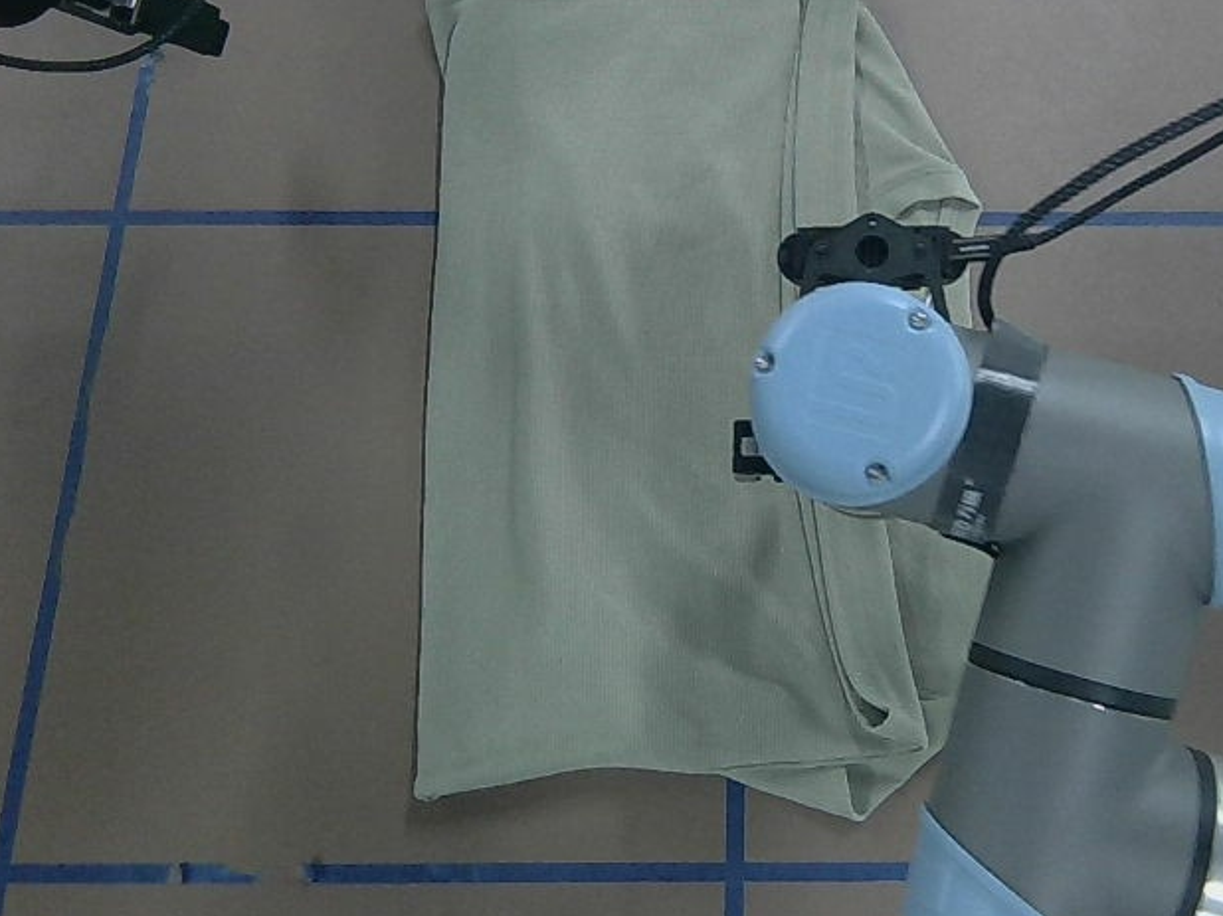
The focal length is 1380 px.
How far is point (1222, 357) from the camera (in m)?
0.866
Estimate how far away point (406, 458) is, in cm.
83.8
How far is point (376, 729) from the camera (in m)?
0.785
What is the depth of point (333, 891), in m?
0.755
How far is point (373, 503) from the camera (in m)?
0.827
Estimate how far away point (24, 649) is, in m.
0.796
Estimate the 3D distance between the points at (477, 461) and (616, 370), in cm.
10.0
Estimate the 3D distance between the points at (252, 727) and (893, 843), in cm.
36.7
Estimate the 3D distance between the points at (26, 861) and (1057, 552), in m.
0.615
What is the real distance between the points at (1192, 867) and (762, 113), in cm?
58.7
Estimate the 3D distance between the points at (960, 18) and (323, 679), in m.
0.595
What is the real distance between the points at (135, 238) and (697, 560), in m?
0.424
